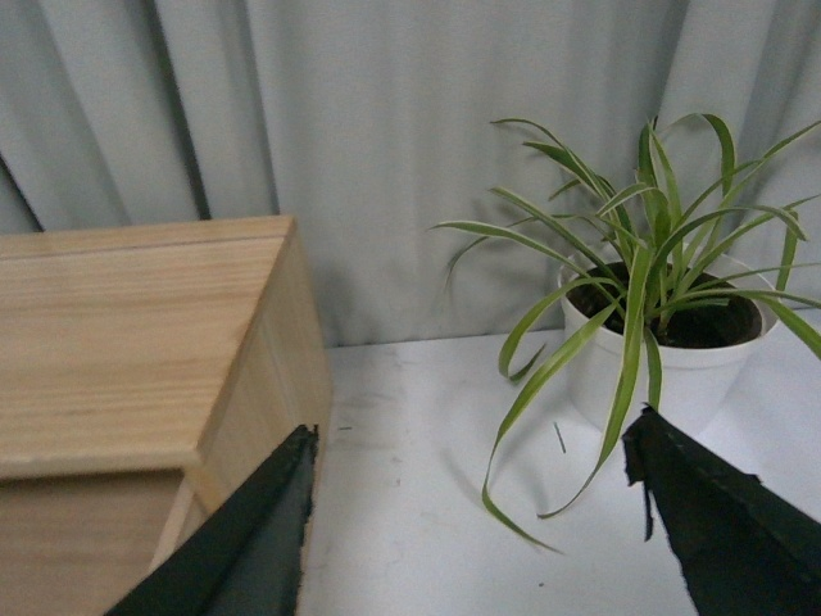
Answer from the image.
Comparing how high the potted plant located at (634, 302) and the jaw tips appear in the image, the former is higher.
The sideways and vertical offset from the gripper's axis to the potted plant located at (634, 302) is 15.5 cm to the right and 10.9 cm down.
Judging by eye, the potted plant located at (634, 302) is 37.3 cm from the camera.
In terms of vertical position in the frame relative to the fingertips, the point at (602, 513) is further down.
